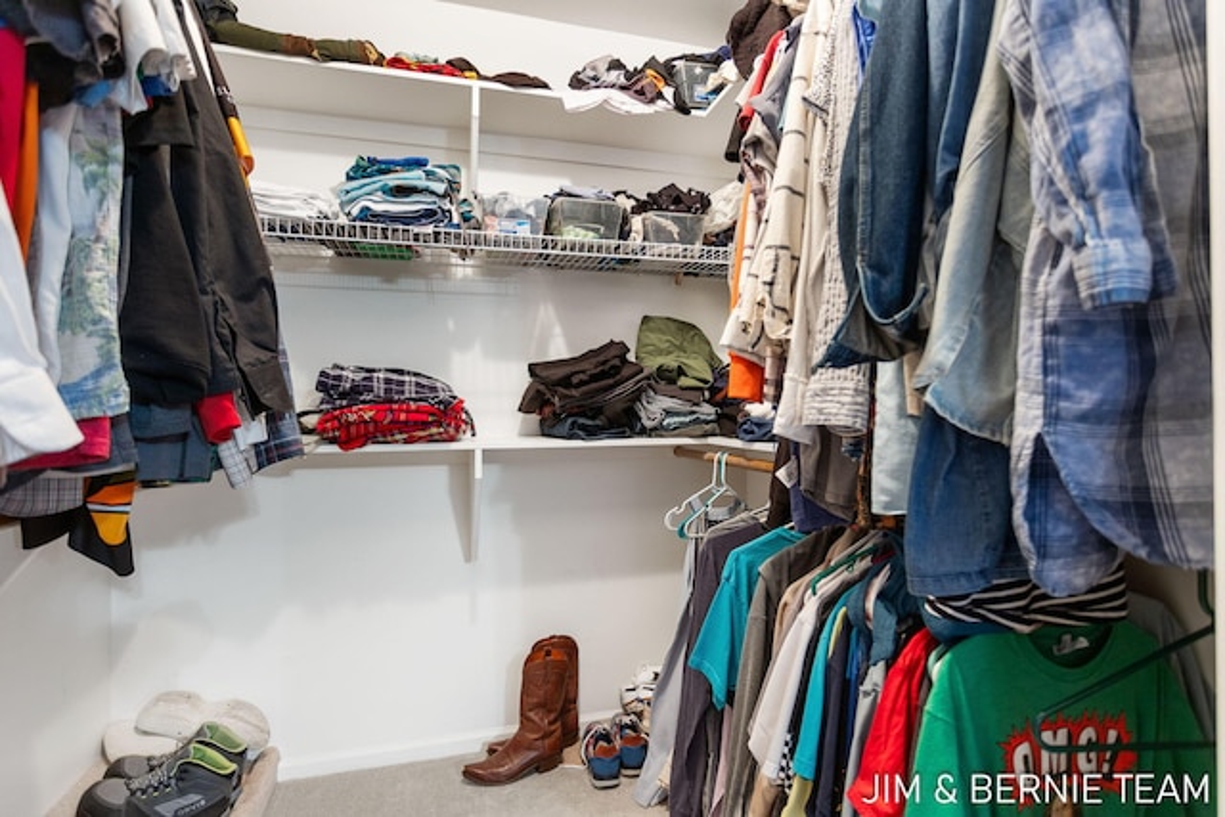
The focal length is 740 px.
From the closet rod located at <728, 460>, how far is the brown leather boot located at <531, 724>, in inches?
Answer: About 30.1 in, straight-line.
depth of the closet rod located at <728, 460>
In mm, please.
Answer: About 1473 mm.
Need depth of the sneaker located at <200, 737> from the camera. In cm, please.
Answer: Approximately 147.4 cm.
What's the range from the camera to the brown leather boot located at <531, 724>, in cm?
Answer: About 166.9 cm.
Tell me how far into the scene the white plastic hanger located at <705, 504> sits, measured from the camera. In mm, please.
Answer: Approximately 1637 mm.
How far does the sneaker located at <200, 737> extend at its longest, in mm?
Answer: I'd put the sneaker located at <200, 737> at 298 mm.
